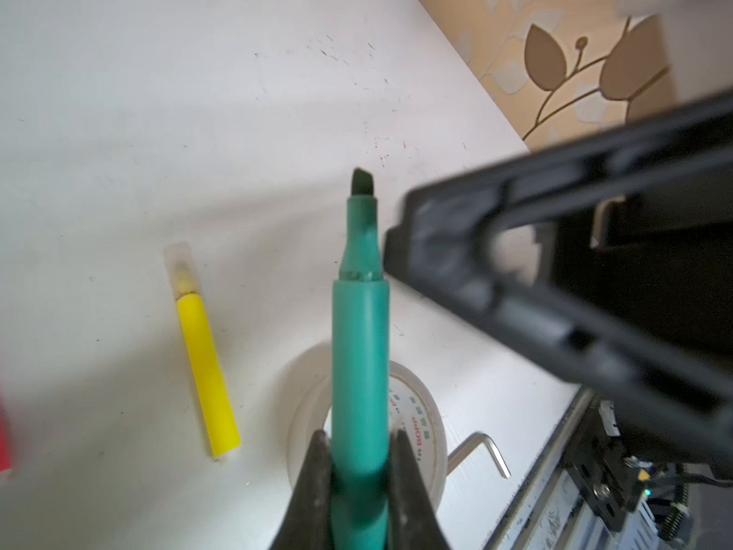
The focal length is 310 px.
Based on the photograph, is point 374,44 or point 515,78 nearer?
point 374,44

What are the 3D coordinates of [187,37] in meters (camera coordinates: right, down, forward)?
(-0.180, -0.222, 0.303)

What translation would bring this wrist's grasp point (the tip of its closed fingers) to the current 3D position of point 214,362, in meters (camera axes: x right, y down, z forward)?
(-0.093, 0.001, 0.098)

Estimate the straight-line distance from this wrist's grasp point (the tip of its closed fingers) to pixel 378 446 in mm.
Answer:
24

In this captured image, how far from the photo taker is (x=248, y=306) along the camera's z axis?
0.224m

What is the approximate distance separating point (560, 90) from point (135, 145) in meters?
0.640

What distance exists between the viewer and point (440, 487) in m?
0.185

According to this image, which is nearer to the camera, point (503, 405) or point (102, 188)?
point (102, 188)

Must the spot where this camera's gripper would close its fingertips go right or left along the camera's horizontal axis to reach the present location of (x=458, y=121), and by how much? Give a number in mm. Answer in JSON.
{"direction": "right", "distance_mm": 144}

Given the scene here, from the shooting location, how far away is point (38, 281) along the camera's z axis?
175mm

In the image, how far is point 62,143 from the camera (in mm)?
212

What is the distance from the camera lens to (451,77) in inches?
20.77

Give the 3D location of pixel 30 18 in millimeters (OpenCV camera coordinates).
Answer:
(-269, -192, 240)

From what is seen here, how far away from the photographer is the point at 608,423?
31.9cm

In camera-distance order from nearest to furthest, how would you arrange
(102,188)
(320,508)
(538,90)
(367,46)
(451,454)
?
1. (320,508)
2. (102,188)
3. (451,454)
4. (367,46)
5. (538,90)

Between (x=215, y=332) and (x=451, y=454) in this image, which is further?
(x=451, y=454)

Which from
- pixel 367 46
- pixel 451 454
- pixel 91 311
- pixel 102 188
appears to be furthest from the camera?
pixel 367 46

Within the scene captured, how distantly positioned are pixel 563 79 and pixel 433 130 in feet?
0.967

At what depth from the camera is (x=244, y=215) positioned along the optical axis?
251mm

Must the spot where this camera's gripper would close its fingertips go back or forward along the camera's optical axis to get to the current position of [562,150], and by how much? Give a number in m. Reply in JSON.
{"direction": "back", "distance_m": 0.045}

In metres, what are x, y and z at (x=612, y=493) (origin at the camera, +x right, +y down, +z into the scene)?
(0.226, 0.188, 0.287)

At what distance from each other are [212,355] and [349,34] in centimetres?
45.3

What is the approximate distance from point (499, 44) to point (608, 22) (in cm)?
17.2

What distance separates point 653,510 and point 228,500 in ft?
1.356

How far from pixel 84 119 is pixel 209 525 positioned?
27.4cm

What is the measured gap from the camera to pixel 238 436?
0.189 m

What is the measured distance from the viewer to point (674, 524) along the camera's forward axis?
0.319 metres
